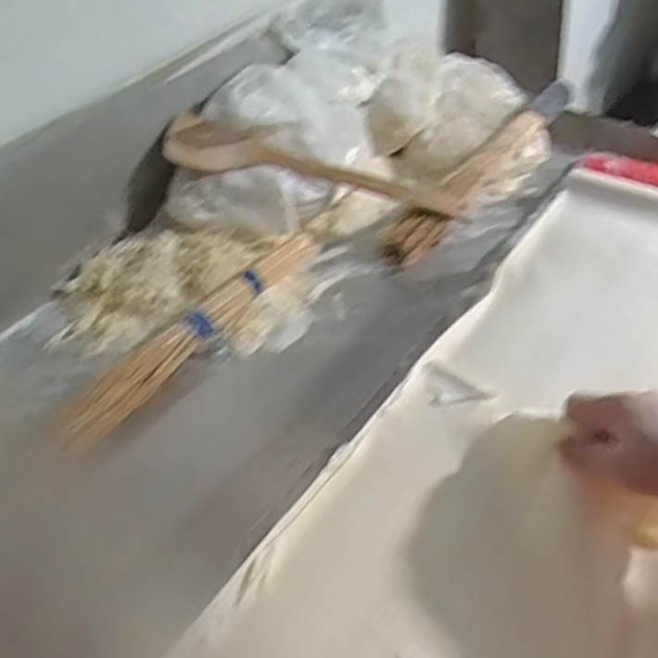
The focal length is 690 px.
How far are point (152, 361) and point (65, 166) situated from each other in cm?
29.4

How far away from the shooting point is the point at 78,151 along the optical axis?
828 mm

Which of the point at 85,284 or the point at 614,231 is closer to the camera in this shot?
the point at 614,231

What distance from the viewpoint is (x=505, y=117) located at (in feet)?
3.37

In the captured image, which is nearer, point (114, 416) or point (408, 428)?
point (408, 428)

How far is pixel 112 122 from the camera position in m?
0.83

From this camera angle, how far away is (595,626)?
17.10 inches

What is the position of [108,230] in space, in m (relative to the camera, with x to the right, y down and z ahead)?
(-0.277, -0.124, 0.874)

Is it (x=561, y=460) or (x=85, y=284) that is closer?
(x=561, y=460)

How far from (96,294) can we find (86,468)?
0.23 meters

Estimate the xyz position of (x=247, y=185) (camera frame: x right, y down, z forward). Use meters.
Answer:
(-0.098, -0.172, 0.834)

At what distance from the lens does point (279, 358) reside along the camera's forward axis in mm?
744

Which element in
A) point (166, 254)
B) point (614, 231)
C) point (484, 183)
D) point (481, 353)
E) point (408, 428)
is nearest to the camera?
point (408, 428)

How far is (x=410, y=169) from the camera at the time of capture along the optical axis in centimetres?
102.0

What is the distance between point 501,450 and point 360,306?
0.34 metres

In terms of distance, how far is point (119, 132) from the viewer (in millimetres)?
836

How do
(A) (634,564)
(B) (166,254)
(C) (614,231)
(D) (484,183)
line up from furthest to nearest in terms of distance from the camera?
(D) (484,183)
(B) (166,254)
(C) (614,231)
(A) (634,564)

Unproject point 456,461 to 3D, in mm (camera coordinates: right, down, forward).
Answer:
(95, 99, 518)

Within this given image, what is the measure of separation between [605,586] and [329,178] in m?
0.57

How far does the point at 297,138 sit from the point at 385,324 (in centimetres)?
27.8

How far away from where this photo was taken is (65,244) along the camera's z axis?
2.821 feet

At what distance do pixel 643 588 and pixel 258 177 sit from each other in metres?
0.60

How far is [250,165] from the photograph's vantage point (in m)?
0.85
